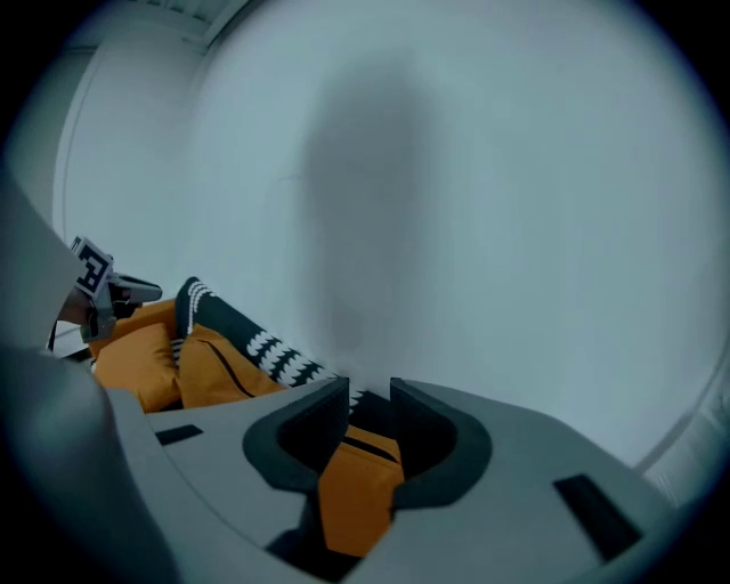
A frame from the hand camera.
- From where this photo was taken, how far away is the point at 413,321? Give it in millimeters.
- 235 mm
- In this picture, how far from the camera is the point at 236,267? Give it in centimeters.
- 41.9 cm
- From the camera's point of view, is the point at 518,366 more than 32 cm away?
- No
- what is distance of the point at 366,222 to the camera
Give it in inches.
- 9.0 in
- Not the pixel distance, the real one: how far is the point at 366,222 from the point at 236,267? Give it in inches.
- 16.5 in
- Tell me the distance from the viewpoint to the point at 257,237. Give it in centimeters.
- 34.8 cm
